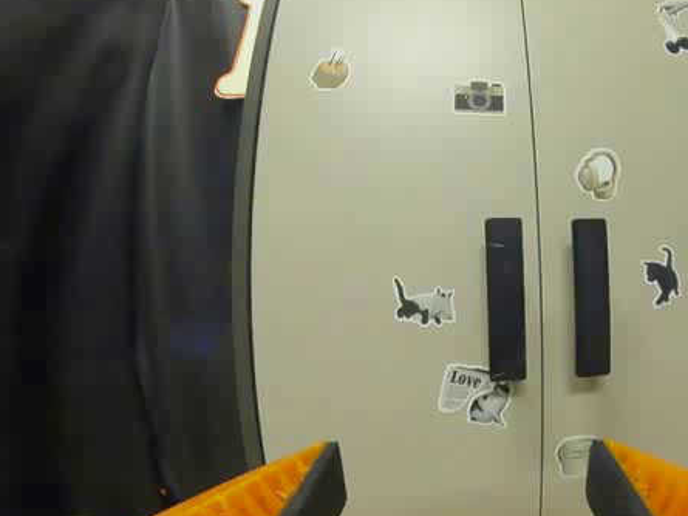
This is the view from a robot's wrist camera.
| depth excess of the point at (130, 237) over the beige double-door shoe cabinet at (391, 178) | 51 cm |
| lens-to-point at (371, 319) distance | 40 cm |
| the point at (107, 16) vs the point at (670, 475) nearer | The point at (670, 475) |
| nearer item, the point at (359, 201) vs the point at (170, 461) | The point at (359, 201) |
